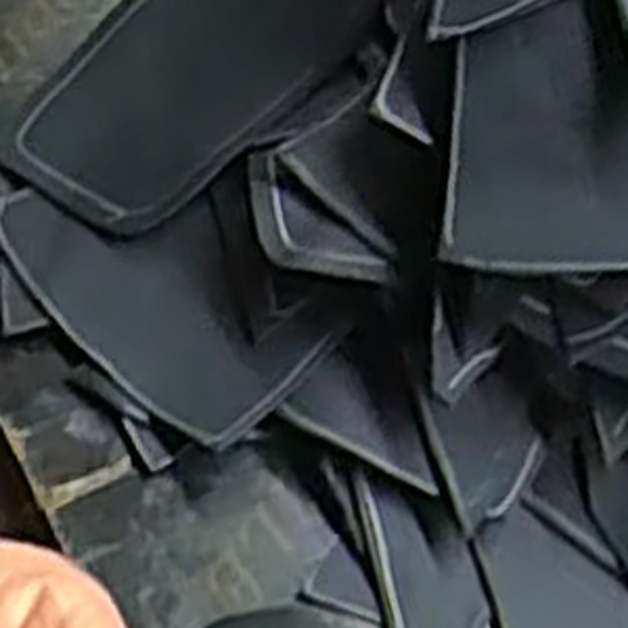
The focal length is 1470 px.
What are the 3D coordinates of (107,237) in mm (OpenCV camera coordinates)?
(-53, -20, 377)

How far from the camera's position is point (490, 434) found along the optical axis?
0.347 meters

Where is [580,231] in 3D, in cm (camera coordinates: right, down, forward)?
(5.8, -1.8, 32.6)

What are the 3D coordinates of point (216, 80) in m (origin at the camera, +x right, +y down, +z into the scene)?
(-0.026, -0.063, 0.393)

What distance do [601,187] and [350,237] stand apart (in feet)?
0.201

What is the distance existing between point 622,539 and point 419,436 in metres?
0.052

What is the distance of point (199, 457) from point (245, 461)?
11 mm

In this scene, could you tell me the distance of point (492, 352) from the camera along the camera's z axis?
0.343 metres

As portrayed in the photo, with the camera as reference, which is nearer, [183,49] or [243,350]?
[243,350]

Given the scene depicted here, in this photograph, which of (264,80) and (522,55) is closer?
(522,55)

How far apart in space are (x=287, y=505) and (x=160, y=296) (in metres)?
0.060

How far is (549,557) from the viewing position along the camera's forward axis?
34.6 cm

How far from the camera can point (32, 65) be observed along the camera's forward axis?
0.416m

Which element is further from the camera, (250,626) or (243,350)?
(243,350)

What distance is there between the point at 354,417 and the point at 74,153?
10.9cm

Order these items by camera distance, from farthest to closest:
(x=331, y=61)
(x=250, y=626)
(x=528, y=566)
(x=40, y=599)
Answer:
1. (x=331, y=61)
2. (x=528, y=566)
3. (x=250, y=626)
4. (x=40, y=599)

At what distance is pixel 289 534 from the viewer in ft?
1.140

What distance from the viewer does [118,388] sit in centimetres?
35.9

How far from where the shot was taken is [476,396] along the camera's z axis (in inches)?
13.65

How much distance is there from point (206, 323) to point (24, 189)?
0.068m

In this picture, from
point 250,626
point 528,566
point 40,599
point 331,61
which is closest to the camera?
point 40,599

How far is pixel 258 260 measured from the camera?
364mm

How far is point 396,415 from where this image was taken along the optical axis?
0.348 m
